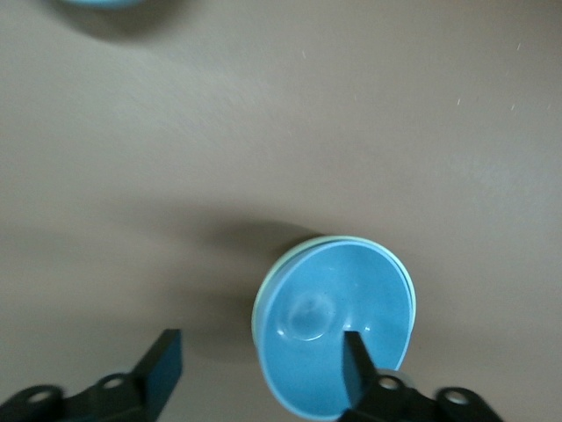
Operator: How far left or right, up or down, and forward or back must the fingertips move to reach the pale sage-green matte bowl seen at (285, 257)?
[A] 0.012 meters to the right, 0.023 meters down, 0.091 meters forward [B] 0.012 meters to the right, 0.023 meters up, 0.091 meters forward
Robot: B
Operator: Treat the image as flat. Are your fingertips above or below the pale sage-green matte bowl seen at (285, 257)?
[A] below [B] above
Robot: A
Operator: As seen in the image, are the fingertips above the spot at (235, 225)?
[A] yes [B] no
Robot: B
